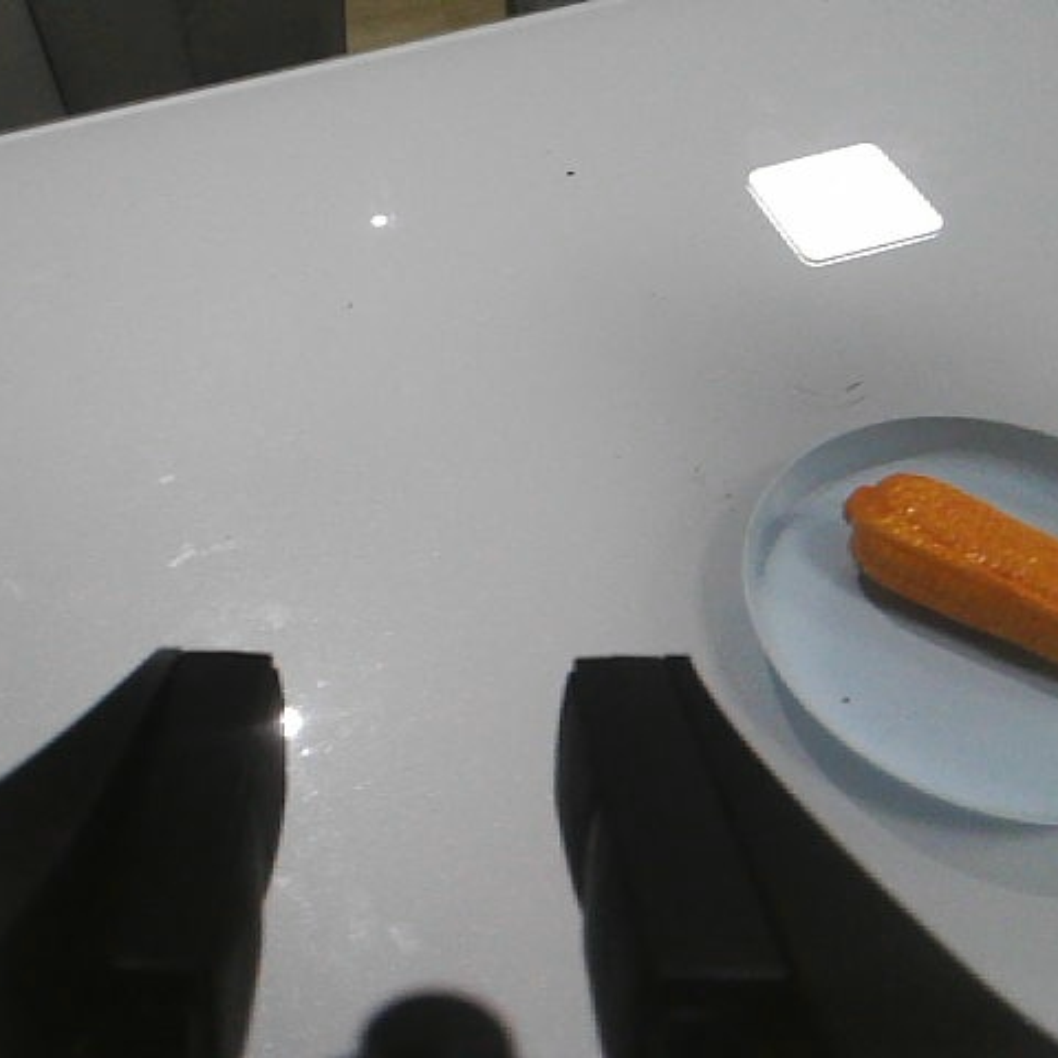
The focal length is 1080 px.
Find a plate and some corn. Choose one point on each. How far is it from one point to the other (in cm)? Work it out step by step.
Plate: pixel (964, 717), depth ~ 41.1 cm
Corn: pixel (931, 541), depth ~ 41.5 cm
Gap across the image ~ 6.7 cm
Depth gap = 41.5 - 41.1 = 0.4 cm
Total distance = sqrt(gap across the image**2 + depth gap**2) = sqrt(6.7**2 + 0.4**2) = 6.7 cm
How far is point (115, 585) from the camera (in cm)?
48.8
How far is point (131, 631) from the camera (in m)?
0.47
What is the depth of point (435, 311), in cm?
58.5
